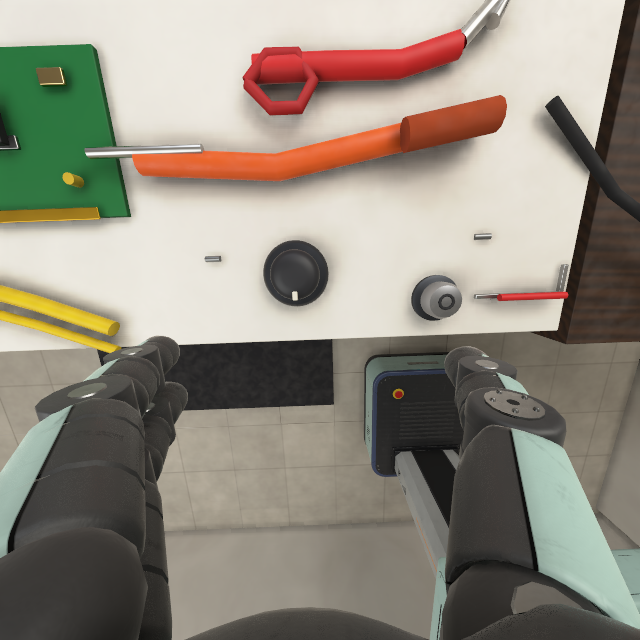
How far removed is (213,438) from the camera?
139.5 centimetres

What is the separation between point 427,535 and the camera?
78.8 centimetres

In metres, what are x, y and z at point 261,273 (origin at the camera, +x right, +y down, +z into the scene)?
(-0.100, -0.080, 0.417)

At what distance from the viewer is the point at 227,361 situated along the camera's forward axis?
49.82 inches

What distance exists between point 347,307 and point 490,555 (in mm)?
395

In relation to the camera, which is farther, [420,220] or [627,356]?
[627,356]

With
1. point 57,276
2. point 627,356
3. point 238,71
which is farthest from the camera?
point 627,356

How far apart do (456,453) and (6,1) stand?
165.2cm

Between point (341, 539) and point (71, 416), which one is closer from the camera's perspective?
point (71, 416)

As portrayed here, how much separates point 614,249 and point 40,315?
1.067 meters

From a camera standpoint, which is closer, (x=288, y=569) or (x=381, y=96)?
(x=381, y=96)

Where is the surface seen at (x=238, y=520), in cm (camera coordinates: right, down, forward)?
(-51.5, 126.7, 154.1)

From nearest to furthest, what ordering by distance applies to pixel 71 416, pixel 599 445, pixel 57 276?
pixel 71 416 < pixel 57 276 < pixel 599 445

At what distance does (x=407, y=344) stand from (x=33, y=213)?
130.4 cm

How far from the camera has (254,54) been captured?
12.75 inches

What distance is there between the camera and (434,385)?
3.426 feet

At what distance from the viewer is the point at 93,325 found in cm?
40.9

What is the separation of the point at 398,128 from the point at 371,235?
144mm

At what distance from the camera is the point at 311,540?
1473 millimetres

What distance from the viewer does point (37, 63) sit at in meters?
0.337

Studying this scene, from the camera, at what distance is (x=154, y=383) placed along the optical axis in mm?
106

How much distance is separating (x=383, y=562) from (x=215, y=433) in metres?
1.178

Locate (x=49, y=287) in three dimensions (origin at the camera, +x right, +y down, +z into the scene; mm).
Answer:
(-464, -56, 418)
